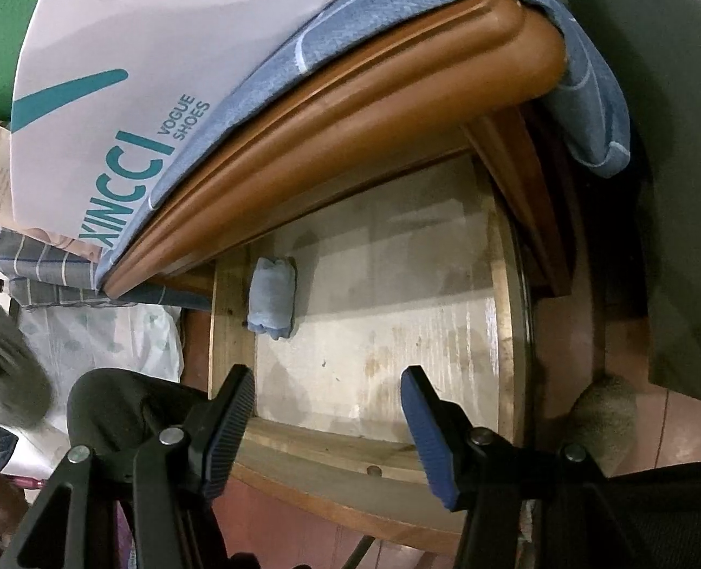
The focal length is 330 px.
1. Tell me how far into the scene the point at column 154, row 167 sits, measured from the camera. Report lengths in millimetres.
169 millimetres
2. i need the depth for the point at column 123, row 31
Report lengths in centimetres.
8.2 centimetres
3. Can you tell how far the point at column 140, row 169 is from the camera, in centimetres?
16.7 centimetres
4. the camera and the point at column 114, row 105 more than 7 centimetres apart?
yes
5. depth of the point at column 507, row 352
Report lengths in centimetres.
18.1 centimetres
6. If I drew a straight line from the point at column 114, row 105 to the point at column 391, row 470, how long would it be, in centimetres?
27.8 centimetres
